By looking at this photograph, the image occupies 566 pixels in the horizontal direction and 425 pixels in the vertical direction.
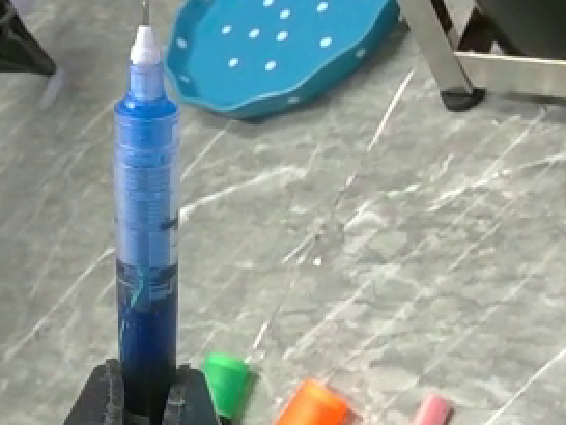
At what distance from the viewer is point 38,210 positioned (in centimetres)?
63.9

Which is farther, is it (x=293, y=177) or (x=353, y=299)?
(x=293, y=177)

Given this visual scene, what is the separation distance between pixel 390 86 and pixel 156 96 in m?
0.418

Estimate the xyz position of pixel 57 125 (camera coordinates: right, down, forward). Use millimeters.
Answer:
(-196, -76, 698)

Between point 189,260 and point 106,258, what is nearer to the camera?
point 189,260

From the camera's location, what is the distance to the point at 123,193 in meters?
0.115

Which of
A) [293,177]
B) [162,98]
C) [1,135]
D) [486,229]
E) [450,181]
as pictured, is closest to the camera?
[162,98]

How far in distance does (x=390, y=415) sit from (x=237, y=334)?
0.111 metres

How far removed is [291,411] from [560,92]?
20.6cm

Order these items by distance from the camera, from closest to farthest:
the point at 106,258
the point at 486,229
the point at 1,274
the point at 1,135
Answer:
the point at 486,229
the point at 106,258
the point at 1,274
the point at 1,135

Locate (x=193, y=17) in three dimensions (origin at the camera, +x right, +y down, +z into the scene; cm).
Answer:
(-7.1, -15.1, 64.3)

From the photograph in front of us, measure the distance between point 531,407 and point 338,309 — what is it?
4.56 inches

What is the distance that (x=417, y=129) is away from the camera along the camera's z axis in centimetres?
48.5

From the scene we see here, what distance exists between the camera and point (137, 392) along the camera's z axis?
12.8 cm

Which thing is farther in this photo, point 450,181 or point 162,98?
point 450,181

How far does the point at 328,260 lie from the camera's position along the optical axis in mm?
463

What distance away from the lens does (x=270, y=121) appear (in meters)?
0.556

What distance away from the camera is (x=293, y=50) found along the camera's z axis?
569mm

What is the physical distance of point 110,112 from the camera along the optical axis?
664mm

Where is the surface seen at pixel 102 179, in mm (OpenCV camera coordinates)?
(-139, -26, 617)

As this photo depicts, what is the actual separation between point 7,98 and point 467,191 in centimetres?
50.1

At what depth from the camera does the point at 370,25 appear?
520 millimetres

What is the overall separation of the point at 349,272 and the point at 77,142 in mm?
310
